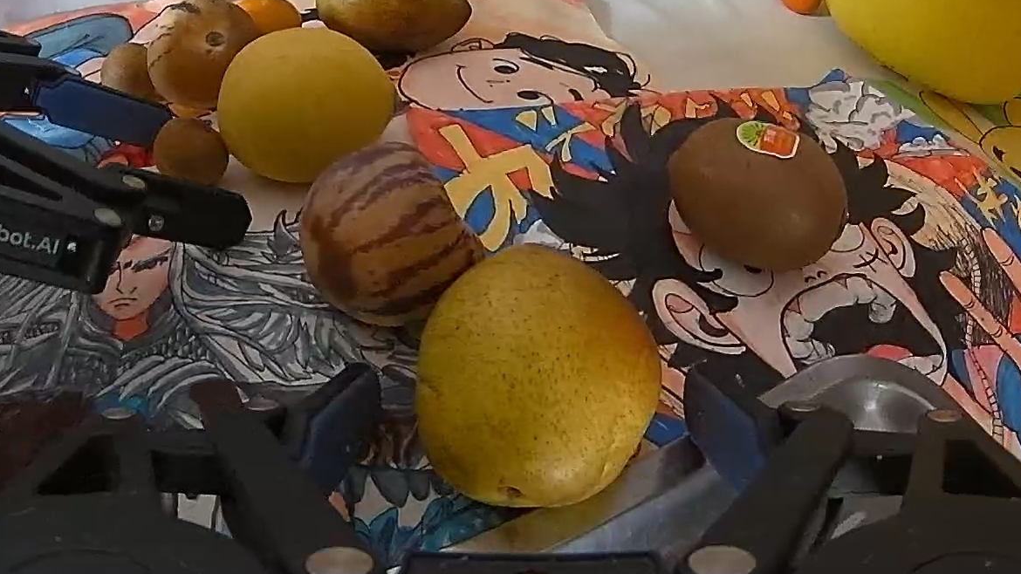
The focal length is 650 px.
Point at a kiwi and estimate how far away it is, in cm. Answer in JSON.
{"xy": [759, 190], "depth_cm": 20.0}
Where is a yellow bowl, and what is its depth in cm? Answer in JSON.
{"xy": [972, 37], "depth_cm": 32.1}
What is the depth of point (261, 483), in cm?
6.9
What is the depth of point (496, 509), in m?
0.144
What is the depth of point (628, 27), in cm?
38.0
